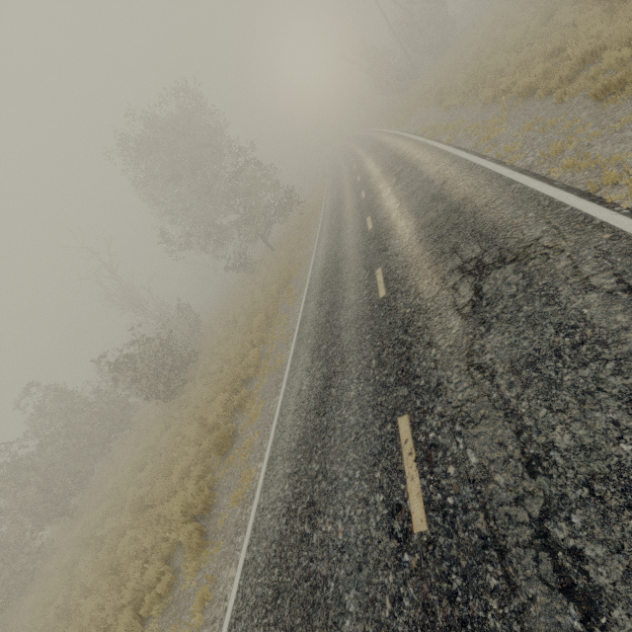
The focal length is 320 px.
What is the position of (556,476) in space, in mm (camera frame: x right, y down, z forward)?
(2162, 1443, 2842)

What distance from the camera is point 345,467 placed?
4.84 meters

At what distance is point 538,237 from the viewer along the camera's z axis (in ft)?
16.6

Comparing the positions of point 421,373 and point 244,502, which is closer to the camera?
point 421,373

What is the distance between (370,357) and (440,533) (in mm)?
3309

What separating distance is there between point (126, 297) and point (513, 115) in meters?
25.4

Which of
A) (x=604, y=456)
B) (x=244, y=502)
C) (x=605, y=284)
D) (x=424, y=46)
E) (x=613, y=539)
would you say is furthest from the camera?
(x=424, y=46)

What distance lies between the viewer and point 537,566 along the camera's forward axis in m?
2.55

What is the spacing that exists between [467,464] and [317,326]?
639cm

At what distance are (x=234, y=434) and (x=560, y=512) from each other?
8.40 meters

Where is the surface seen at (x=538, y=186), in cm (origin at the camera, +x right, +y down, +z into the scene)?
(423, -247, 600)

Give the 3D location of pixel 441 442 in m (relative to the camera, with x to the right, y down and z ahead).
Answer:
(1.55, 1.56, 3.88)

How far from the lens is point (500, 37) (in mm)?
16172

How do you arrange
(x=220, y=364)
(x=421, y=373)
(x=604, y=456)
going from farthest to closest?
(x=220, y=364) > (x=421, y=373) > (x=604, y=456)

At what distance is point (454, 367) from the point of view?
177 inches

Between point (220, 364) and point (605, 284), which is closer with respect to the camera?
point (605, 284)

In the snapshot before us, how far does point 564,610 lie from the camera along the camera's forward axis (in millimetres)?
2295

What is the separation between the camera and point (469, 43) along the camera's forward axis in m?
21.6

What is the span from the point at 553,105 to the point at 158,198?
28.1 meters

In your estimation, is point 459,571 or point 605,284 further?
point 605,284

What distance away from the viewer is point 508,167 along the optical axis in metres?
7.38

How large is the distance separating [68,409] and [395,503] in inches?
954

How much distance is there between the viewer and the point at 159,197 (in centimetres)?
2678
